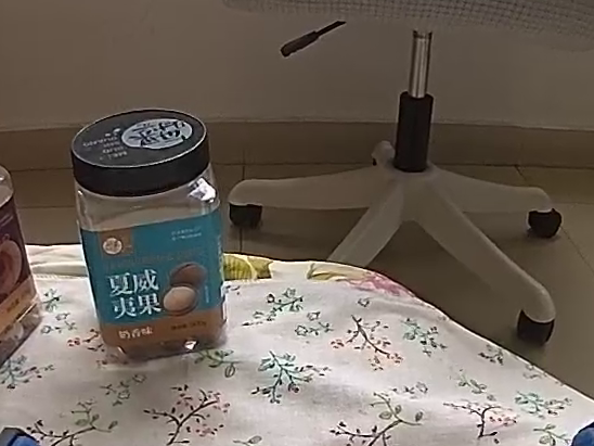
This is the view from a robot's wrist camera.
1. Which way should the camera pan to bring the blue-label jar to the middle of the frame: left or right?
Left
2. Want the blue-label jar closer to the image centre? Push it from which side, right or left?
Left
